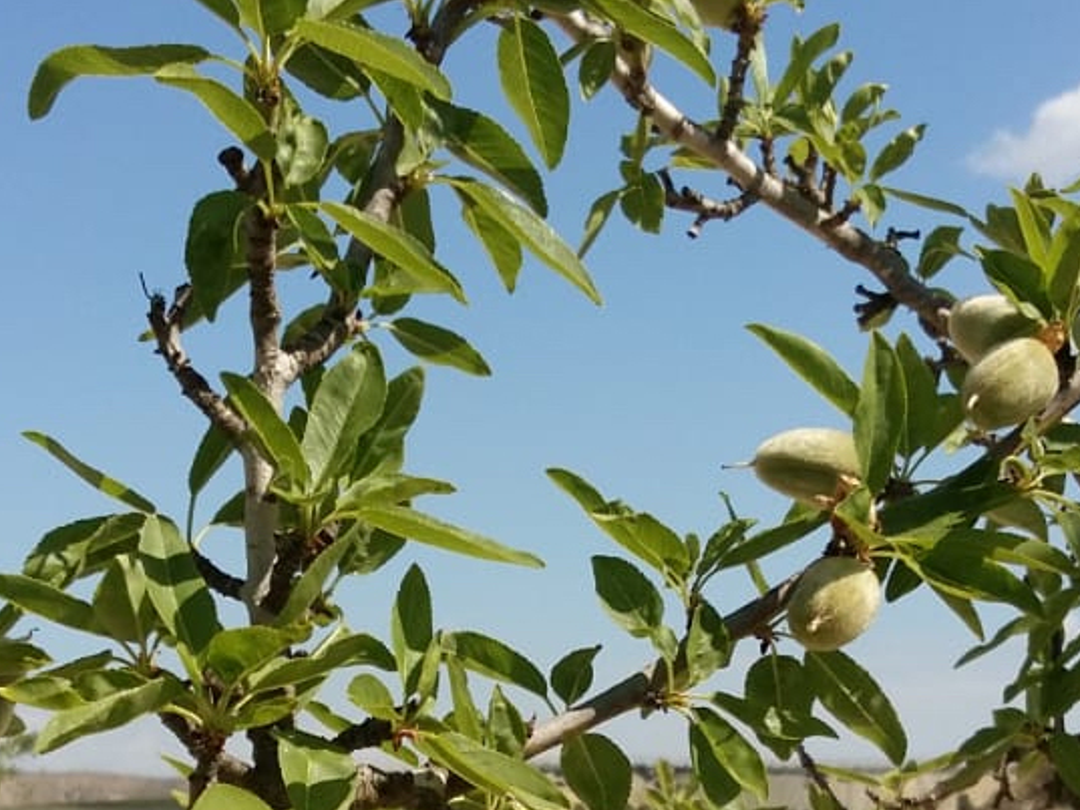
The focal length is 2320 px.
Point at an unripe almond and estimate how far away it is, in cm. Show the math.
Position in the image: (809, 465)
Edge pixels: (751, 461), (859, 467)
Span in the image = √((859 - 751)² + (467 - 461)²) = 108 px
Actual span ≈ 3.7 cm
Depth = focal length · actual span / span in the image = 2320 · 3.7 / 108 = 79.5 cm
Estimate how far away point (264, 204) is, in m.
0.719
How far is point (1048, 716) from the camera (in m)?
1.033
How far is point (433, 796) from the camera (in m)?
0.752
